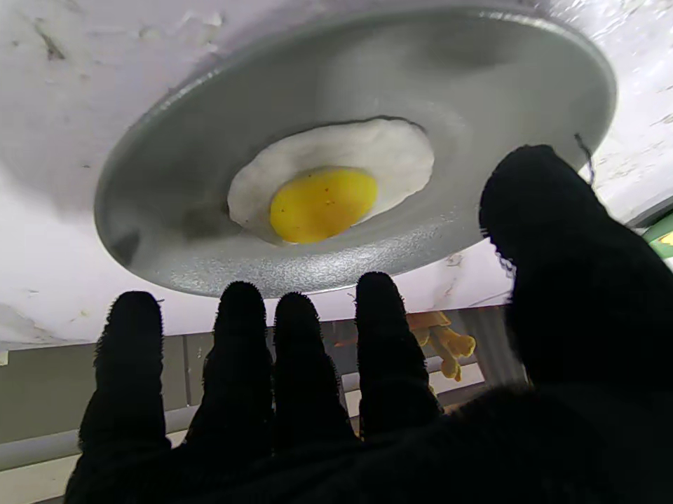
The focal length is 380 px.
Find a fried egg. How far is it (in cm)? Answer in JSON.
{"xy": [338, 172], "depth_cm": 13.7}
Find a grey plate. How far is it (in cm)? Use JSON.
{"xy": [491, 75], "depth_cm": 11.4}
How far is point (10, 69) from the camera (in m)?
0.09
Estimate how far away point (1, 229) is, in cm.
14.3
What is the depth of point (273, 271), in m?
0.20
